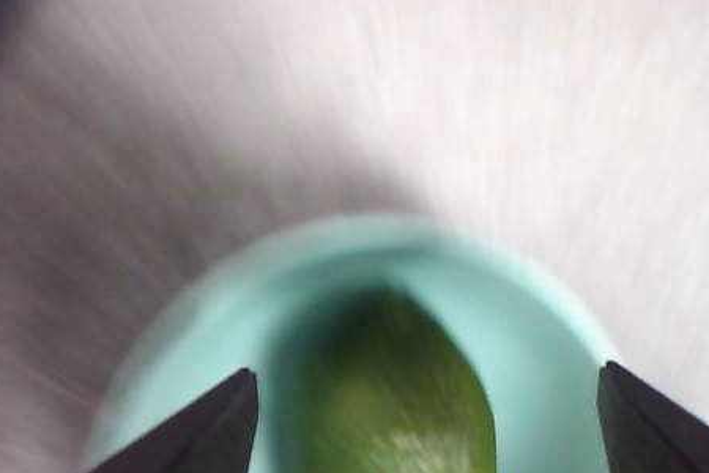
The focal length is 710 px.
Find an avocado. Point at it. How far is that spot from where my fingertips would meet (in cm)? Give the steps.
Where the fingertips would meet: at (436, 385), depth ≈ 12.3 cm
Avocado: at (396, 467), depth ≈ 15.8 cm
Forward = object depth − fingertip depth = 15.8 − 12.3 = 3.5 cm
Right of the fingertips ≈ -0.9 cm
Down from the fingertips ≈ 2.6 cm
Total distance = √(forward² + right² + down²) = √(3.5² + (-0.9)² + 2.6²) = 4.5 cm
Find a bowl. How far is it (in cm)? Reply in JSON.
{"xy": [545, 357], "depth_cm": 18.1}
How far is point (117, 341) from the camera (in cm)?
19.6
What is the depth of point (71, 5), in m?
0.201
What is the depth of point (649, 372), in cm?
23.1
